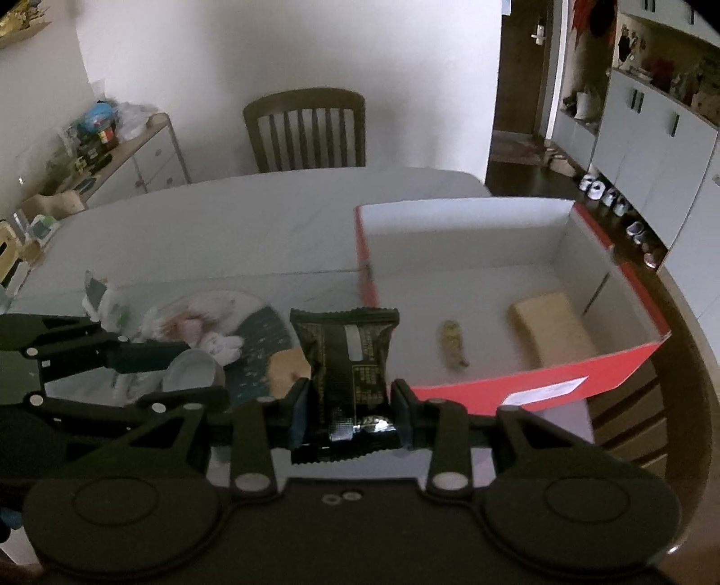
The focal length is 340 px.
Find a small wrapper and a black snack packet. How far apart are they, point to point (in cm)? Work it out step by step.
Small wrapper: pixel (455, 344), depth ≈ 31.5 cm
Black snack packet: pixel (349, 369), depth ≈ 11.7 cm
Offset across the image ≈ 9.6 cm
Depth offset = 31.5 − 11.7 = 19.8 cm
Total distance = √(offset across the image² + depth offset²) = √(9.6² + 19.8²) = 22.0 cm
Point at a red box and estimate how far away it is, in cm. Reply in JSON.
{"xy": [630, 360], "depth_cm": 22.1}
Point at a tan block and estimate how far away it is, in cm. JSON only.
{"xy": [551, 331], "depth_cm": 30.8}
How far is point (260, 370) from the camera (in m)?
0.334
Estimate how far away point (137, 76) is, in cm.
77.8
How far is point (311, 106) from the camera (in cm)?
96.3
